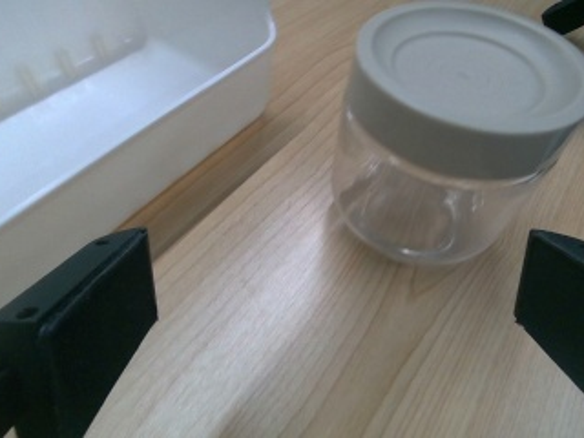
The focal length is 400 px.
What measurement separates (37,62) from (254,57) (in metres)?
0.145

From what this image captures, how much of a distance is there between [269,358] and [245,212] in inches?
2.91

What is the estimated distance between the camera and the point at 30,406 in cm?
6.1

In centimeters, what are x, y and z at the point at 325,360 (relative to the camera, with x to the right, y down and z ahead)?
(1.4, 5.6, 15.7)

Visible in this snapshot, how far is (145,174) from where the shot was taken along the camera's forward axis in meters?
0.168

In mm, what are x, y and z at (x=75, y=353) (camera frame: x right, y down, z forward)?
(-35, 22, 65)

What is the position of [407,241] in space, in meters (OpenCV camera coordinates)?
(0.049, 0.010, 0.165)

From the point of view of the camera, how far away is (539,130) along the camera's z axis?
10.8cm

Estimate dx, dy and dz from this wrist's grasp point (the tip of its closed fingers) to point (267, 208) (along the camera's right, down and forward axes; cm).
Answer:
(-2.5, -1.3, 8.8)

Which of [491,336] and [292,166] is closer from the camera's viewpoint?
[491,336]

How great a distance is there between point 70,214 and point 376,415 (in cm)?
13.4

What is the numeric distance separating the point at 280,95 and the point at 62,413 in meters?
0.227

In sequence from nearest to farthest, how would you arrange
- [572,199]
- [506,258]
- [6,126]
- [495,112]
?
[495,112] < [506,258] < [572,199] < [6,126]

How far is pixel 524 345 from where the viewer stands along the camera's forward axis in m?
0.160

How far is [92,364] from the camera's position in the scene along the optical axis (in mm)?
69

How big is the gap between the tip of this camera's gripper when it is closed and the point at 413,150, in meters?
0.038

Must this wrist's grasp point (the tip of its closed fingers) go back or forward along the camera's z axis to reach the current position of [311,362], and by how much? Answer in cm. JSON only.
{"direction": "forward", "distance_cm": 4.3}

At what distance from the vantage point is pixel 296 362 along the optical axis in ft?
0.512

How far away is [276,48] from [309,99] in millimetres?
65

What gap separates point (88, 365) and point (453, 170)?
10.5 cm

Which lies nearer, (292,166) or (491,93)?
(491,93)

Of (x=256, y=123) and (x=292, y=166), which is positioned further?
(x=256, y=123)

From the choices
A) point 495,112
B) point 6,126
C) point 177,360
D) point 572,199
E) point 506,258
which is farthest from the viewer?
point 6,126

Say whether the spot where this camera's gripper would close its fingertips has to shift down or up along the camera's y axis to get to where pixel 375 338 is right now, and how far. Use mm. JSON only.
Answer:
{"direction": "down", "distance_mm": 42}

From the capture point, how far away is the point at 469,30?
147mm

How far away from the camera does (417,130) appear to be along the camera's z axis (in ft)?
0.377

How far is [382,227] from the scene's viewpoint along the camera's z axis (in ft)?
0.535
